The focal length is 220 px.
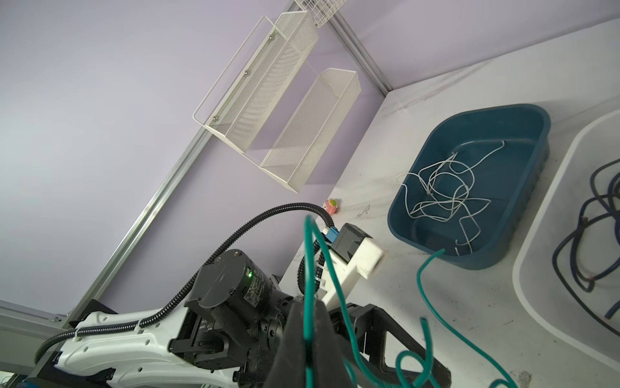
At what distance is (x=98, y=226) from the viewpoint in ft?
1.632

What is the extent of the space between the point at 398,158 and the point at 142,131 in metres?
0.615

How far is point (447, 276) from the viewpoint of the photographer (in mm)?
332

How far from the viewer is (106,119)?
475mm

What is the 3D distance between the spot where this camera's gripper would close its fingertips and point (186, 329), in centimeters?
22.6

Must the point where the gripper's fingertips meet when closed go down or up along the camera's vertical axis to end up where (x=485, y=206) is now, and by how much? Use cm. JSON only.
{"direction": "up", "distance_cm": 2.3}

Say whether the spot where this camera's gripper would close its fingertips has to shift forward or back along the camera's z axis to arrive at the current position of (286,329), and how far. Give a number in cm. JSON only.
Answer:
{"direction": "back", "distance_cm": 1.9}

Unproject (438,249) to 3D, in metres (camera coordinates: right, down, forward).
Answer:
(0.217, 0.095, 0.358)

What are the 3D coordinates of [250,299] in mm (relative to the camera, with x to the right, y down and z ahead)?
(-51, 96, 200)

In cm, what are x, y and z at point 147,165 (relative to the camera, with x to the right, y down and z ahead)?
(-37.8, -4.9, 51.9)

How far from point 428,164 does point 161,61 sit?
61.8cm

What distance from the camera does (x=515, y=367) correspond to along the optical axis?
0.238 metres

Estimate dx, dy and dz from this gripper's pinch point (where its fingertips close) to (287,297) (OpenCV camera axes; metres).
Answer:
(-0.020, 0.067, 0.153)

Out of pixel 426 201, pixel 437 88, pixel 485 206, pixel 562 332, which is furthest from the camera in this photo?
pixel 437 88

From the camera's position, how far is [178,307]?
0.260m

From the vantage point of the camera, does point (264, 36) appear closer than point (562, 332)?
No

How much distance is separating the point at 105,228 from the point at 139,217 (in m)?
0.072

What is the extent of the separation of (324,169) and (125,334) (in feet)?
1.952

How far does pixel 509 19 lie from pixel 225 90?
25.14 inches

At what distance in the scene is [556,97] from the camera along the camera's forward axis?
346mm

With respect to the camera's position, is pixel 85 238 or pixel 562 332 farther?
pixel 85 238

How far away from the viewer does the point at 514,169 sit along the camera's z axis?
13.14 inches

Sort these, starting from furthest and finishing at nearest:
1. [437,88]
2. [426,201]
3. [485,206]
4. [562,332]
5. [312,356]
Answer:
[437,88]
[426,201]
[485,206]
[562,332]
[312,356]

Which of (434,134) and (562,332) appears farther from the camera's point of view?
(434,134)

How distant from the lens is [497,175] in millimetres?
347

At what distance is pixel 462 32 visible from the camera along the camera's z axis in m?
0.509

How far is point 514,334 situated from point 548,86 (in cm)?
37.3
